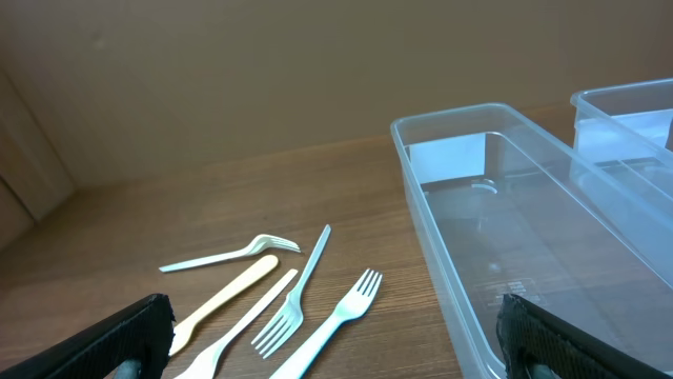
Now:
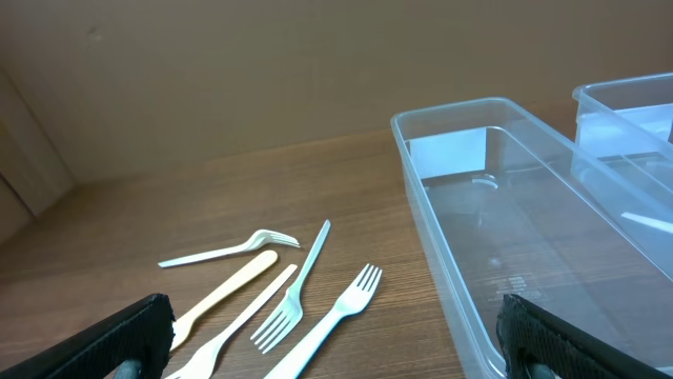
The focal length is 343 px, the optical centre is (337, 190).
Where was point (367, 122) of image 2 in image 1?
[367, 127]
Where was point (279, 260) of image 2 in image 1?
[279, 265]
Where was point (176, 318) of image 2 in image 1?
[176, 319]
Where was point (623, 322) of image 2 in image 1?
[621, 327]
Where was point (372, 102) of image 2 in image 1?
[372, 107]
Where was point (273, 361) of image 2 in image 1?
[274, 366]
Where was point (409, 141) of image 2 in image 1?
[409, 146]
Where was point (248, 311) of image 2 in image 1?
[249, 315]
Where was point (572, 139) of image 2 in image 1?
[570, 145]
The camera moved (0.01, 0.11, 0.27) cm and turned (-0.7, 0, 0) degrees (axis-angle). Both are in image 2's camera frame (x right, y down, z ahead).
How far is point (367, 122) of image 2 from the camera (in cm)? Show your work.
Match in image 1: (367, 127)
Lens distortion: small
Without the rotation = (367, 127) rotated by (0.7, 0, 0) degrees = (367, 123)
Disparity in y = 123 - 122 = 1 px, too small to triangulate
Depth ≈ 60.3 cm
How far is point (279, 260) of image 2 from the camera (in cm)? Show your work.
Match in image 1: (279, 265)
Lens distortion: small
Without the rotation = (279, 265) rotated by (0.7, 0, 0) degrees = (279, 261)
Disparity in y = 261 - 260 = 1 px, too small to triangulate
Depth ≈ 36.7 cm
